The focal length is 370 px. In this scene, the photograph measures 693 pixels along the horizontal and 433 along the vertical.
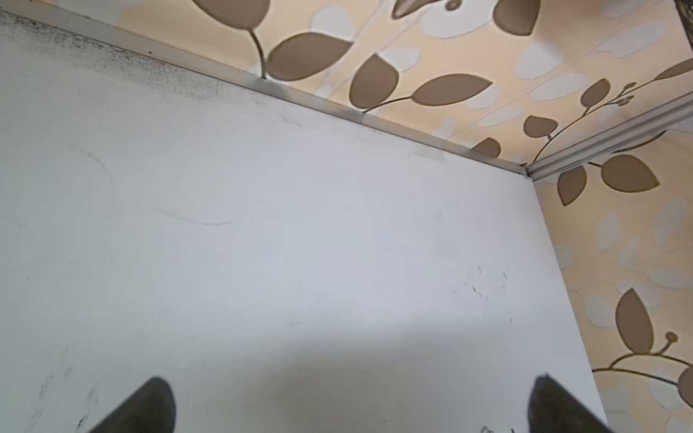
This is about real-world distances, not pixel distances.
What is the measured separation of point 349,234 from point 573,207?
626 millimetres

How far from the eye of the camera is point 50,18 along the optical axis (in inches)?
11.80

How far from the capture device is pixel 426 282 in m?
0.483

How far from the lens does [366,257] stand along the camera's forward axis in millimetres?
430

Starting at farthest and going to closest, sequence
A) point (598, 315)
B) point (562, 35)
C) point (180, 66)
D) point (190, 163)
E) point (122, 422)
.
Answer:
point (598, 315) → point (562, 35) → point (180, 66) → point (190, 163) → point (122, 422)

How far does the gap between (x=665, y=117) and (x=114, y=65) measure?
34.19 inches

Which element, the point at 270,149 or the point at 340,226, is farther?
the point at 340,226

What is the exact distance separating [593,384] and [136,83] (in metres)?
0.836

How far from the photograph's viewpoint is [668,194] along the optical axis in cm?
67.6

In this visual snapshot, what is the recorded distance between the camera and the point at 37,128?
269 mm

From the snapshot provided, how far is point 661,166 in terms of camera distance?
68.4 centimetres

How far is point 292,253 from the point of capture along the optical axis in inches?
14.63

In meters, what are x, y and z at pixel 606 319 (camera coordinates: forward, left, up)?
(0.744, -0.527, -0.193)

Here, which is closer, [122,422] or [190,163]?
[122,422]

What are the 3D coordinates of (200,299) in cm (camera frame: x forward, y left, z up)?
(30.6, 11.9, -6.2)

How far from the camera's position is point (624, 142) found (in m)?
0.717

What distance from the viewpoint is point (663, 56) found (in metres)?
0.513

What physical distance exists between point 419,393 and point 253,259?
0.234m

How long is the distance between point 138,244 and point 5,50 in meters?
0.165

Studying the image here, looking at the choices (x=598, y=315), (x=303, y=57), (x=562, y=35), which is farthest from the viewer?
(x=598, y=315)

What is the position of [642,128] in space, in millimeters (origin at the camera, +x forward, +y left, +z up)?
(684, -572, 160)

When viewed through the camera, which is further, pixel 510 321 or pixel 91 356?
pixel 510 321

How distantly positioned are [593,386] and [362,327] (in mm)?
548
